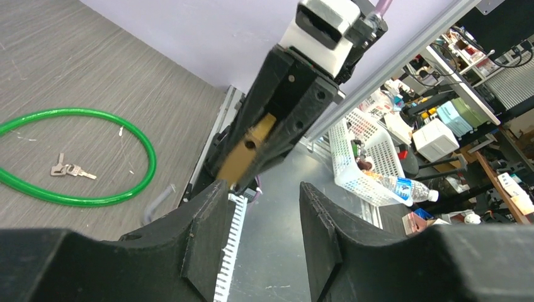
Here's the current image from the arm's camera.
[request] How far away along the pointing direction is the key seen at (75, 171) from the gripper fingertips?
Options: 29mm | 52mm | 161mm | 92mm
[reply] 161mm
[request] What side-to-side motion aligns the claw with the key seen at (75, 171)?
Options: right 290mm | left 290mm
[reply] left 290mm
